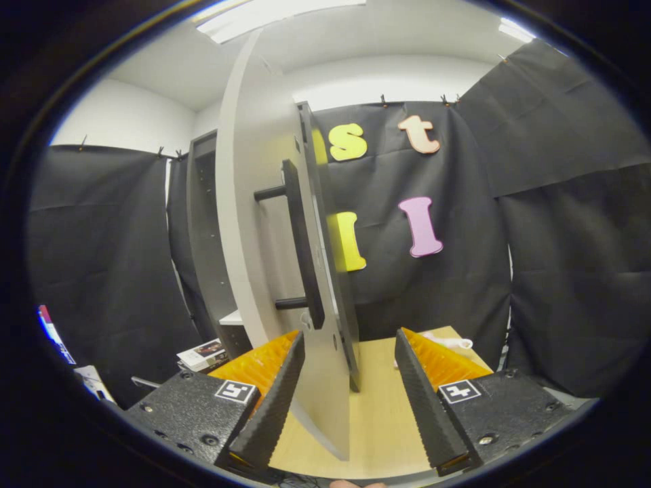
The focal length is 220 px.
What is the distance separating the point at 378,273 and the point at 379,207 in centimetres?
36.0

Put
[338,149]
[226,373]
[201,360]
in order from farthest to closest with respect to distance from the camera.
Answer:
[338,149], [201,360], [226,373]

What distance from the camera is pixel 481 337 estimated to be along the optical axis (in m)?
0.896

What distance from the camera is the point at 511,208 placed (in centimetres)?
72.6

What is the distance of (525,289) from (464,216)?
542 millimetres

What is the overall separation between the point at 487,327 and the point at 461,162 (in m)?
1.043

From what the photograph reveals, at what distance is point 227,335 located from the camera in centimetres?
55.1

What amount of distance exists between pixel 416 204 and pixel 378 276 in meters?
0.431

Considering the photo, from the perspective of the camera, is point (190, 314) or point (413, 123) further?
point (190, 314)

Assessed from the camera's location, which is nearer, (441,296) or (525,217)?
(525,217)

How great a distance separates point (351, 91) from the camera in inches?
42.46

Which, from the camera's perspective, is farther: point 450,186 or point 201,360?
point 450,186

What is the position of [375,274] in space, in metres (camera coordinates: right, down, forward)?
(0.236, 0.164, 1.008)

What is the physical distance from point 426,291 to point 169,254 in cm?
149.5

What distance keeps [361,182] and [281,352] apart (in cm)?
103.3

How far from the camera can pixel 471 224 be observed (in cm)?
87.8

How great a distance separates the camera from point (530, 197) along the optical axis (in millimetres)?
595

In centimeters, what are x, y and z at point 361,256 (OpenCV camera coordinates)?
(17.2, 6.8, 102.3)

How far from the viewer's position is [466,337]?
3.030ft

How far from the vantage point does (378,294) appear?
1009 millimetres

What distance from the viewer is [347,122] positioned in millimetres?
1062

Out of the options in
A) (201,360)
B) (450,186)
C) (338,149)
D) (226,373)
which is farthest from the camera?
(338,149)

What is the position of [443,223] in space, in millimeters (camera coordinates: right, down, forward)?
(554, -115, 919)
